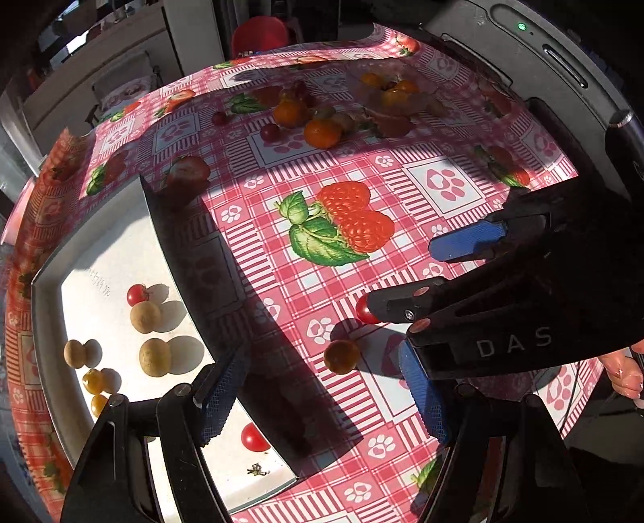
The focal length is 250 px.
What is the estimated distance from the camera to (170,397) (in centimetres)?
6.7

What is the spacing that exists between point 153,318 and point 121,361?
6.1cm

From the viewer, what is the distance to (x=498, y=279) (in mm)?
69

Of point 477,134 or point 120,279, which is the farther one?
point 477,134

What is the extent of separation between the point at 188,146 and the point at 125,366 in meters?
0.25

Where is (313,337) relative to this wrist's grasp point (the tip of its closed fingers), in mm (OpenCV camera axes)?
(-7, 8, 35)

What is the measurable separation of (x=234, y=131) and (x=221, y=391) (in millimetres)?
285

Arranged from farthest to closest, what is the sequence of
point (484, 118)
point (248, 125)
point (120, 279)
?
point (484, 118), point (248, 125), point (120, 279)

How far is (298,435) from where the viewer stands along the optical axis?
0.14 metres

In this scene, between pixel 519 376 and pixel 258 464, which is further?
pixel 519 376

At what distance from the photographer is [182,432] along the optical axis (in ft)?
0.17

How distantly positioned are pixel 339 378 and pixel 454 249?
0.12m

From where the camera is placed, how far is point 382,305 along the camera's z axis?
0.12m

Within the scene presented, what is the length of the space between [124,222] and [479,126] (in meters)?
0.49

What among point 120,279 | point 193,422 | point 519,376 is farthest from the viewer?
point 120,279

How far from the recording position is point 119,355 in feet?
0.49

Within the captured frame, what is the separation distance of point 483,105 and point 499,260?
41.0 cm

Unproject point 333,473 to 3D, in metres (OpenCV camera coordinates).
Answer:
(0.006, 0.136, 0.129)

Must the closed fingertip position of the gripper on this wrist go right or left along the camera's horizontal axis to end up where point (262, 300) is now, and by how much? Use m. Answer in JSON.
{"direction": "left", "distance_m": 0.044}

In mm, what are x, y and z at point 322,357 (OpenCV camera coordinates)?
(-2, 56, 161)

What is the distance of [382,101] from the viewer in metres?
0.24

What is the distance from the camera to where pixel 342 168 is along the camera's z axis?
0.736 feet

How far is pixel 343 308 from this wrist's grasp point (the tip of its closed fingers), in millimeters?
46

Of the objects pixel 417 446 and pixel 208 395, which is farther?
pixel 417 446

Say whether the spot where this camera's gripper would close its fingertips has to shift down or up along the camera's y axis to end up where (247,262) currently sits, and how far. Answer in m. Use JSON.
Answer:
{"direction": "up", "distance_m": 0.044}

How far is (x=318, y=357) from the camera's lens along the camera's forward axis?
0.16 metres

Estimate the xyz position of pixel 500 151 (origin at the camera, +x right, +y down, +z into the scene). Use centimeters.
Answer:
(24.8, -17.4, 25.5)
